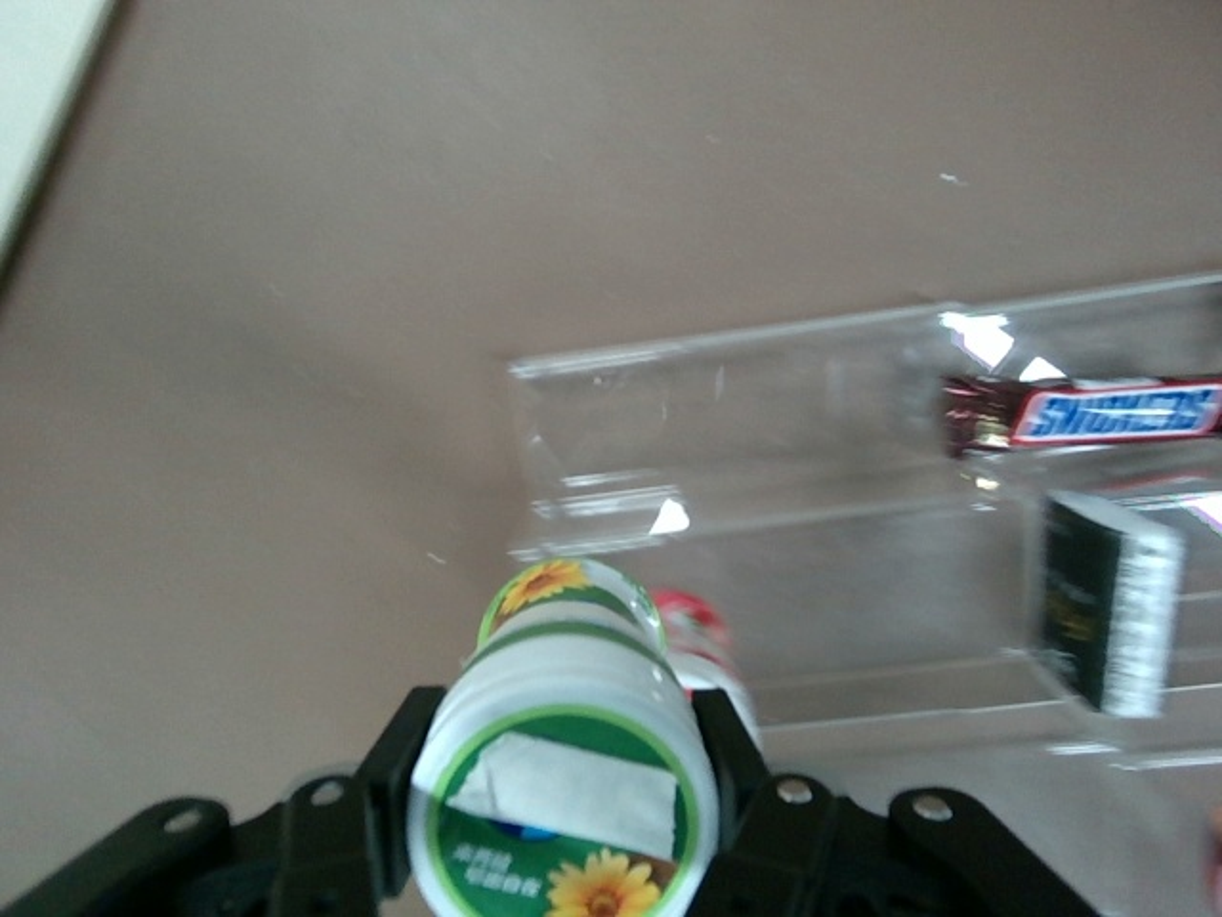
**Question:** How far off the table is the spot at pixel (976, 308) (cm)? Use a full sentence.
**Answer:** Relative to the table, the height of the spot at pixel (976, 308) is 0.0cm.

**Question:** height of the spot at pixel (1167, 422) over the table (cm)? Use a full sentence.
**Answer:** Measured up from the table, the spot at pixel (1167, 422) is at 4.6cm.

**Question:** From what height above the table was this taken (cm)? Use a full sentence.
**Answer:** The lens's height over the table is 40.4cm.

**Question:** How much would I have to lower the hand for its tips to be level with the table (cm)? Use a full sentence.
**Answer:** To bring its tips level with the table, the hand must descend 26.2cm.

